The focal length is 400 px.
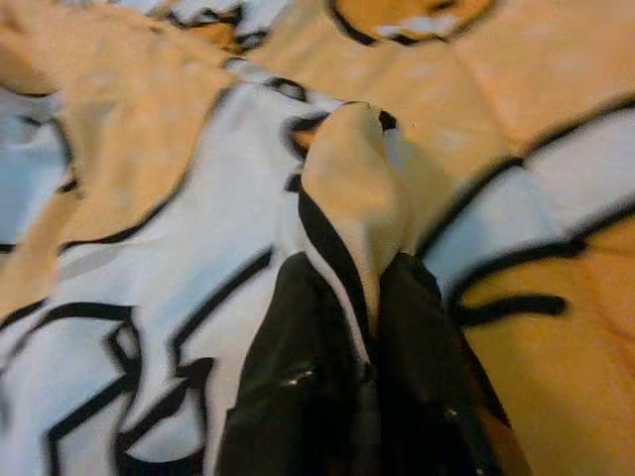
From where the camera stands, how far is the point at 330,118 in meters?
0.12

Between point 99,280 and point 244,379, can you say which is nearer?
point 244,379

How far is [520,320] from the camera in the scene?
10.2 centimetres

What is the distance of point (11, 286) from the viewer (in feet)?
0.67

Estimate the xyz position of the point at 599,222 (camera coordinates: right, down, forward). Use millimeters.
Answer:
(77, -3, 108)

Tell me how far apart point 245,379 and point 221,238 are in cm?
8.7

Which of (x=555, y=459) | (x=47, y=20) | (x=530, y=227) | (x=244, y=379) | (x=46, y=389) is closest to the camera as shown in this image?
(x=244, y=379)

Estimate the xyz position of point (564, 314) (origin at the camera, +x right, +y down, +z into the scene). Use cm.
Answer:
(6.2, 2.0, 10.0)

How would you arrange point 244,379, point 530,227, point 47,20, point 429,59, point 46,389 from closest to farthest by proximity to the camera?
point 244,379, point 530,227, point 46,389, point 429,59, point 47,20

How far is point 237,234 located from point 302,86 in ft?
0.32

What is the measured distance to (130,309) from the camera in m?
0.15

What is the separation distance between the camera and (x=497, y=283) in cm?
10.9

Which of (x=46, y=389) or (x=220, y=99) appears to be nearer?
(x=46, y=389)

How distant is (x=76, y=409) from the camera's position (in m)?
0.13

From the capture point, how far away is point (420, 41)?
0.629 feet

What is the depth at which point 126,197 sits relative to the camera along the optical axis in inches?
7.52

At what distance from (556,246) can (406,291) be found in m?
0.06

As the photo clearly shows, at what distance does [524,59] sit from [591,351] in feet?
0.38

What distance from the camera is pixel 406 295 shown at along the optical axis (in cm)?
7.1

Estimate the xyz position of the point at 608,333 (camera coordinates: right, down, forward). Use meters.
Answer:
(0.069, 0.024, 0.095)

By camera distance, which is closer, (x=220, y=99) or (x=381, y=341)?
(x=381, y=341)

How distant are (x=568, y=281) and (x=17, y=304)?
228 mm

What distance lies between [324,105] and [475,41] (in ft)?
0.24
